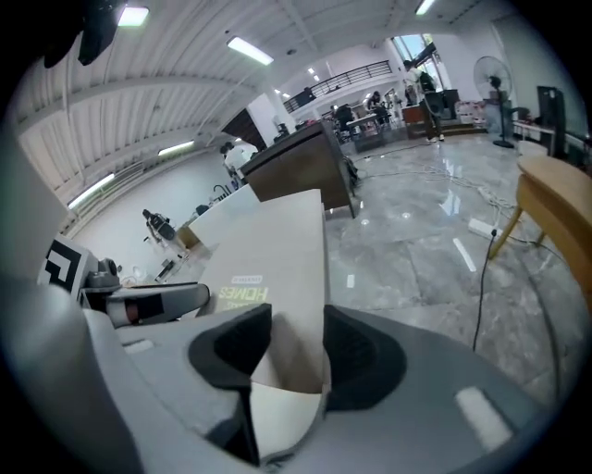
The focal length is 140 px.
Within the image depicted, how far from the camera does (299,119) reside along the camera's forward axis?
23.111ft

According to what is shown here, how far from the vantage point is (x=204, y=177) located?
434.2 cm

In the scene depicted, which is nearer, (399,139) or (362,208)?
(362,208)

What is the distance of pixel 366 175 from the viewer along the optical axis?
5.335ft

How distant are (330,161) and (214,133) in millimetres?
5049

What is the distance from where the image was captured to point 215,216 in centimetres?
180.2

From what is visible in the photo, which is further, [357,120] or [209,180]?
[209,180]

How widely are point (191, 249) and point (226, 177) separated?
340.4cm

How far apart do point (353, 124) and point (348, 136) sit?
3.794 feet

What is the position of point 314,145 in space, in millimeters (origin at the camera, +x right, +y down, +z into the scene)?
(113, -599, 799)

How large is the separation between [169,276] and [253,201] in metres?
2.675

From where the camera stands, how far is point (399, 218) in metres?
0.822

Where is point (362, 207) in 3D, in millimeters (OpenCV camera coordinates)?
(550, -265, 1112)

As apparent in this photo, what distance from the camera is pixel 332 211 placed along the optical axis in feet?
4.290

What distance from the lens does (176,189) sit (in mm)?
3502

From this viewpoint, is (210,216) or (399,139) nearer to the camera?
(210,216)

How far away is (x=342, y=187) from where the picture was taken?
36.52 inches
